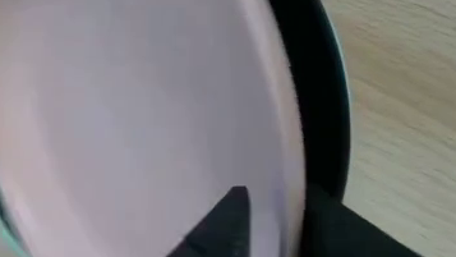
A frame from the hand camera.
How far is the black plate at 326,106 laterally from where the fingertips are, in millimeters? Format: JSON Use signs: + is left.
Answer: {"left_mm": -14}
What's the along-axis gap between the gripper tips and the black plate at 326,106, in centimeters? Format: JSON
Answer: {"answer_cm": 1.0}
